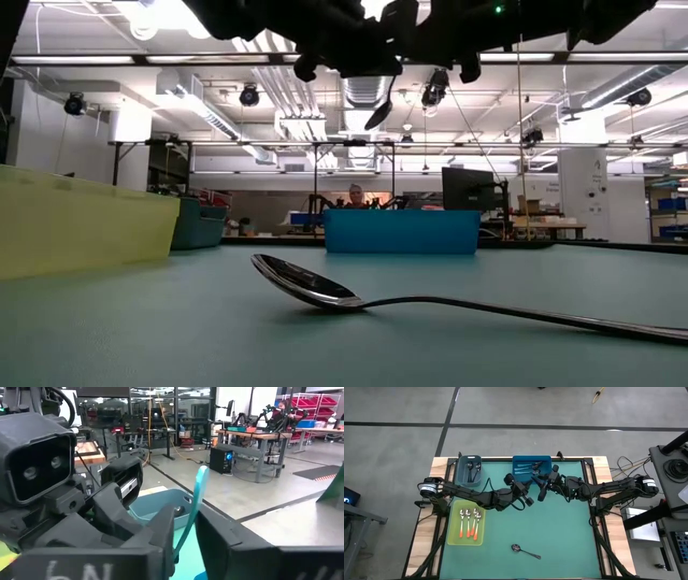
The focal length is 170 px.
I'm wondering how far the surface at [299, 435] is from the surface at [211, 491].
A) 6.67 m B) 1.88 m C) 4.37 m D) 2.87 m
C
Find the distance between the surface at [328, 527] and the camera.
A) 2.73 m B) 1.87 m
B
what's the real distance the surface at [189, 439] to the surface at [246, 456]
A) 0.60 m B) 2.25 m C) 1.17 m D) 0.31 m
B
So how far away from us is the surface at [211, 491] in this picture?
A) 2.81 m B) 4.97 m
A
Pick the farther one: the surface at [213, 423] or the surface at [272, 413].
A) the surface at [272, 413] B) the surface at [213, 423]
B
